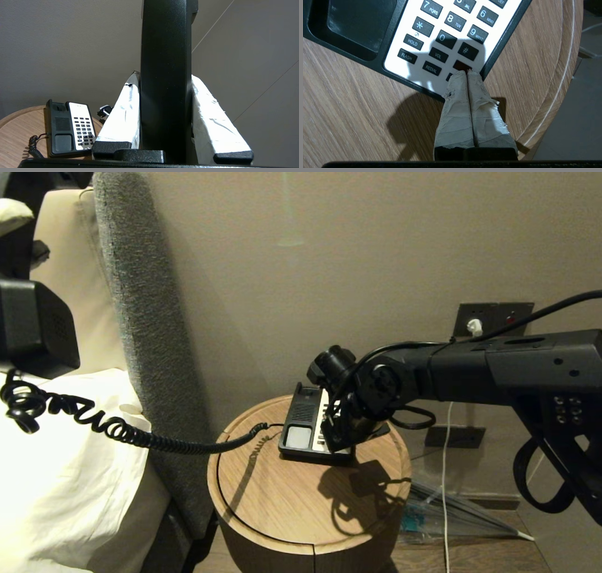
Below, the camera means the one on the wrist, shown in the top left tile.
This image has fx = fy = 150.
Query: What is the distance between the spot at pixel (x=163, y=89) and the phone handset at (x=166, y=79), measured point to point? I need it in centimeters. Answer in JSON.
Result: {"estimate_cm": 0.6}
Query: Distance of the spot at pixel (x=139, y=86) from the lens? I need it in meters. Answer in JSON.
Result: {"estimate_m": 0.093}
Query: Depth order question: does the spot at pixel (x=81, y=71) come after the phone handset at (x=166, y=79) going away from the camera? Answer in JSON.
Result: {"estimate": true}
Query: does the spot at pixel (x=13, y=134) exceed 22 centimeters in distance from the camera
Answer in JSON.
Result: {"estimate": true}
